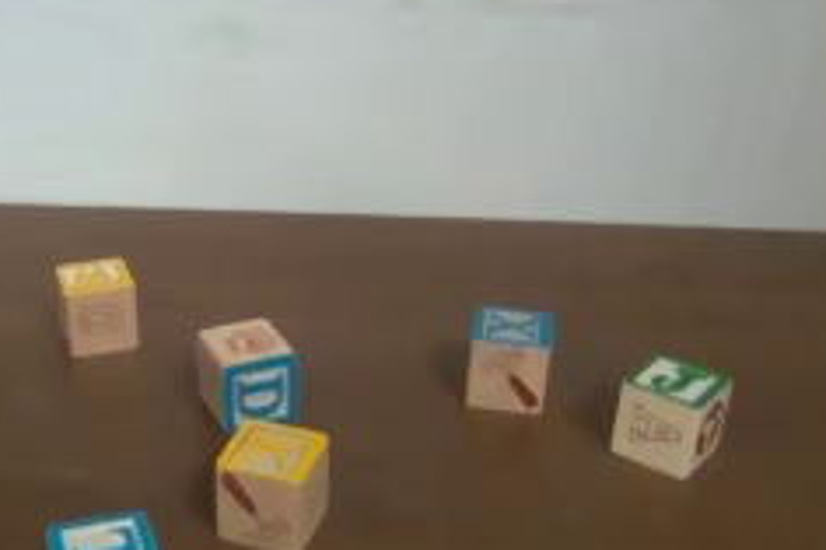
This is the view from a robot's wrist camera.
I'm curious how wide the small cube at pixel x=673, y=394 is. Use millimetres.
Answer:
35
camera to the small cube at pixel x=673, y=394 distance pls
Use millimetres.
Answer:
412
